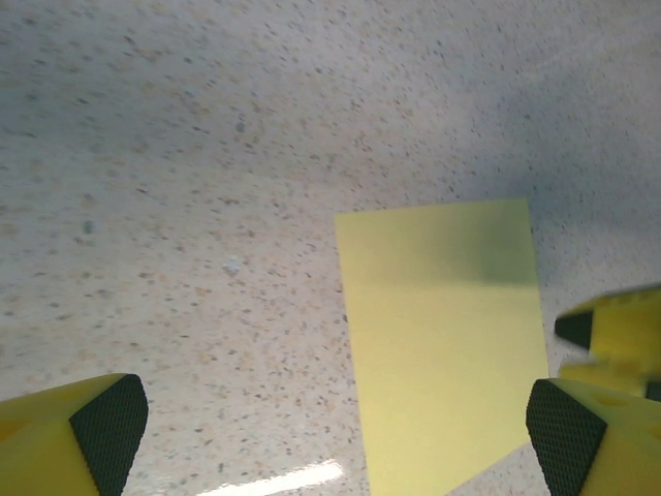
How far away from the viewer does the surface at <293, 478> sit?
208 millimeters.
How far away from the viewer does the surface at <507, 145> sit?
322 millimeters.
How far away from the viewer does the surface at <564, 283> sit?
352 millimeters.
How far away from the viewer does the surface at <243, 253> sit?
202 millimeters.
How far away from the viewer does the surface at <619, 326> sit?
231 millimeters.
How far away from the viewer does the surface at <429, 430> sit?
258 millimeters.
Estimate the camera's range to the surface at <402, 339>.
About 252 millimeters from the camera.
